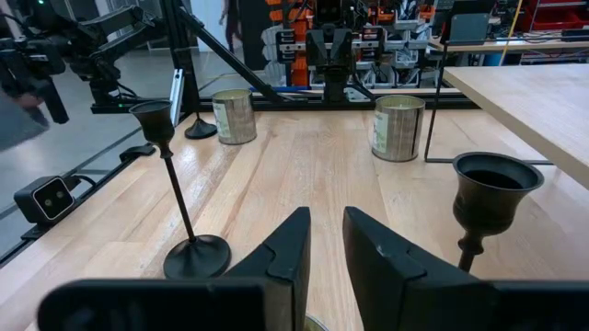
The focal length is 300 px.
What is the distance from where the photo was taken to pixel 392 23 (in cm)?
219.4

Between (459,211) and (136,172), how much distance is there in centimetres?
50.1

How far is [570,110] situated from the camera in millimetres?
245

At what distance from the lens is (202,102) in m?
0.782

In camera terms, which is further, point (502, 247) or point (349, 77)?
point (349, 77)

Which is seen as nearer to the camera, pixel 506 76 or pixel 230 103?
pixel 506 76

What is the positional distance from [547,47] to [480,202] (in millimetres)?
2680

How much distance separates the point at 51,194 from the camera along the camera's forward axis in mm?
379

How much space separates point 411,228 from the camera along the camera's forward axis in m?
0.345

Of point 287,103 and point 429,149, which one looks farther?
point 287,103

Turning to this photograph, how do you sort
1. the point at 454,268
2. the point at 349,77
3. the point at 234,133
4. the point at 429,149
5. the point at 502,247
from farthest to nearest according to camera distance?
the point at 349,77
the point at 234,133
the point at 429,149
the point at 502,247
the point at 454,268

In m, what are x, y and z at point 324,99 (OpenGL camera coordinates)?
(0.071, 0.163, -0.723)

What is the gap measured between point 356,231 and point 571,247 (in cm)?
35.0

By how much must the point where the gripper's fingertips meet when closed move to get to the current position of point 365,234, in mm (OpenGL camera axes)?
(9, 0, 28)

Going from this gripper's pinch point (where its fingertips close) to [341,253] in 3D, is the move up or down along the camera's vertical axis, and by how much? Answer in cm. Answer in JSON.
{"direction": "down", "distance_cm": 7.2}

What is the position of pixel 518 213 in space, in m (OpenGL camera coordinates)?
(0.268, -0.055, -0.357)

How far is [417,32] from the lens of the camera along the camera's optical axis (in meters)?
2.180

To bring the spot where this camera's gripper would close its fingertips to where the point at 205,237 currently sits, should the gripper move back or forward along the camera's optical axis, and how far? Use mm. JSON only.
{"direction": "forward", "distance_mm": 233}

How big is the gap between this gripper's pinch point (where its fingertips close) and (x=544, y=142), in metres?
0.189

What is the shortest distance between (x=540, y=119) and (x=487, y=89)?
9.0cm

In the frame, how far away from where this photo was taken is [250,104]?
0.568 m

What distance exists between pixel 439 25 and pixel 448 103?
6.268ft

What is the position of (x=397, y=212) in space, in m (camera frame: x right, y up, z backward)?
(0.126, -0.056, -0.372)

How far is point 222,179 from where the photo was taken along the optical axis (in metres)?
0.466

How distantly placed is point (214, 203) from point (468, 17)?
233.3cm

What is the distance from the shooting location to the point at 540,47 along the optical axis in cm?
204.7

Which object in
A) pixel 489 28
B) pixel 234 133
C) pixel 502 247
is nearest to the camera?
pixel 502 247
